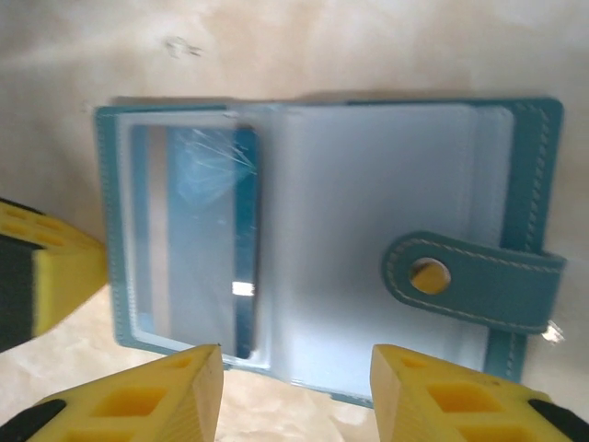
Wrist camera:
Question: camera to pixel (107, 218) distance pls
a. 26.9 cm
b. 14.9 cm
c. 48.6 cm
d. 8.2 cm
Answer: b

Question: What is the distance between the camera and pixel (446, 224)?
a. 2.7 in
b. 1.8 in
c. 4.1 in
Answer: c

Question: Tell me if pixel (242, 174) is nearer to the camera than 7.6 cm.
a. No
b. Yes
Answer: a

